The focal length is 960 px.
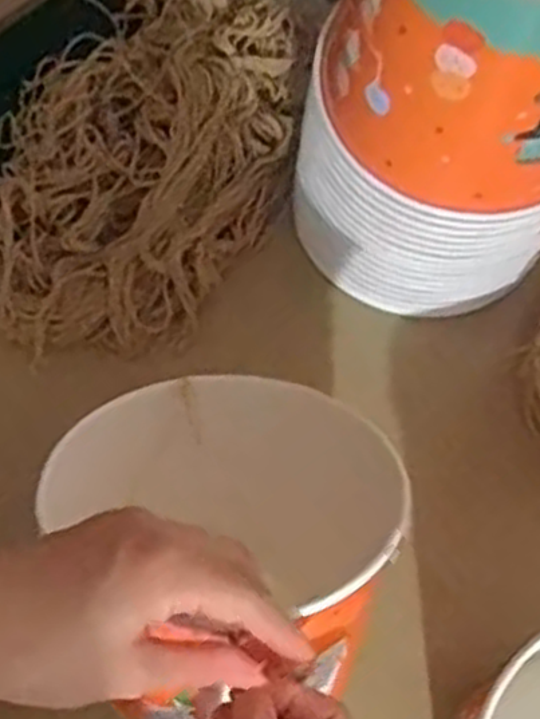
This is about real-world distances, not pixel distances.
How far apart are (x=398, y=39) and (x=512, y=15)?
5.4 centimetres

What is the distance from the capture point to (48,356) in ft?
1.952

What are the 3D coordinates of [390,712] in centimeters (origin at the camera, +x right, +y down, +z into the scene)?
(6.8, 20.1, 53.3)

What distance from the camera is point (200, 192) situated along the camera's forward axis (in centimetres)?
60.7

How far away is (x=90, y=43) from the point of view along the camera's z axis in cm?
64.4

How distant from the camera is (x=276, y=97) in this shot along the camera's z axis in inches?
26.07

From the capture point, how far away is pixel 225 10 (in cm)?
66.4

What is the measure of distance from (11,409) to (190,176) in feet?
0.598

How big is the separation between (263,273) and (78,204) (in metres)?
0.123

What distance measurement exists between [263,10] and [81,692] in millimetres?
484

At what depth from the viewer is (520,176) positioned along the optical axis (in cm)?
48.4

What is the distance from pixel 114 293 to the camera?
1.953 feet

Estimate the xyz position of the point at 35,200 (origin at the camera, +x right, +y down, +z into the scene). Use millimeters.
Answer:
(-145, -97, 599)

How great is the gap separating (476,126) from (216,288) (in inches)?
8.24

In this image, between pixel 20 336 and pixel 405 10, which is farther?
pixel 20 336

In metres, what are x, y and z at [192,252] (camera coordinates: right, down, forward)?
(-0.049, -0.065, 0.601)

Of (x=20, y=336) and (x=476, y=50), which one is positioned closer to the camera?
(x=476, y=50)

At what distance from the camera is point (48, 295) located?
589 millimetres

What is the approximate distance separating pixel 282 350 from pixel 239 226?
82mm

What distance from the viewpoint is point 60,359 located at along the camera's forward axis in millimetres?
596
